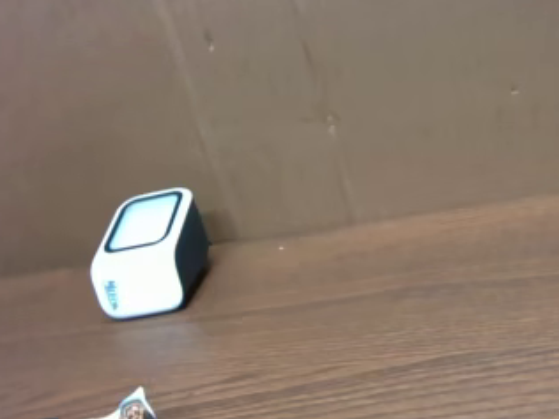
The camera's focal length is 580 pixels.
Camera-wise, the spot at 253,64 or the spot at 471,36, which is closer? The spot at 471,36 is nearer.
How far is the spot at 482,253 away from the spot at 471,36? I'd say 0.210 metres.
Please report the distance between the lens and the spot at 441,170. It's 0.597 metres away.
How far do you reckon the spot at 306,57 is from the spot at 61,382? That's roughly 0.381 metres.
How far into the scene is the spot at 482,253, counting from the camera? It's 0.502 metres away.
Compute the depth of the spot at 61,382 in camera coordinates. About 0.525 metres.
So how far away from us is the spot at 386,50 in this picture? It's roughly 0.568 metres from the lens.
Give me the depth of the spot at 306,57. I'd estimate 0.598 metres.
